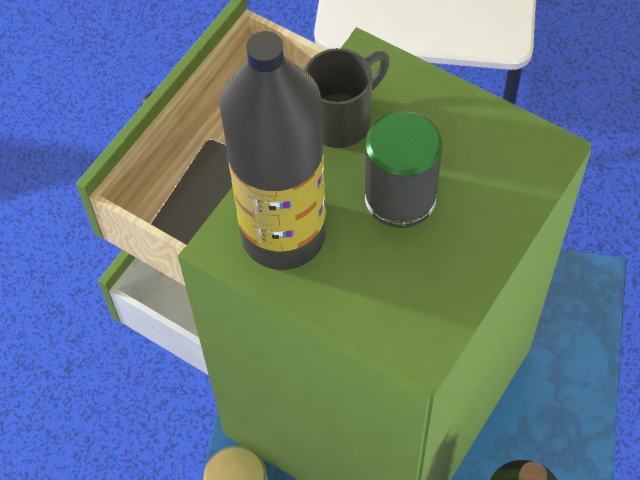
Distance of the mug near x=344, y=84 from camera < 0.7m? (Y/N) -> N
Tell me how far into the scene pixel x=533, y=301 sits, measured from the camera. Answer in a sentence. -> By my estimate, pixel x=533, y=301 is 1.54m from the camera.
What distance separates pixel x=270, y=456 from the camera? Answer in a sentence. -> Relative to the camera, pixel x=270, y=456 sits at a depth of 1.69m.
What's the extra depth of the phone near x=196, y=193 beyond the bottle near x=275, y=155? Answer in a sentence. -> Along the optical axis, the phone near x=196, y=193 is offset behind the bottle near x=275, y=155 by 0.37m.
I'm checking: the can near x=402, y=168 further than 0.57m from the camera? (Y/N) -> Y
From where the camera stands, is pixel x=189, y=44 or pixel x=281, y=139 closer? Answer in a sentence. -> Between pixel x=281, y=139 and pixel x=189, y=44, the nearer to the camera turns out to be pixel x=281, y=139.
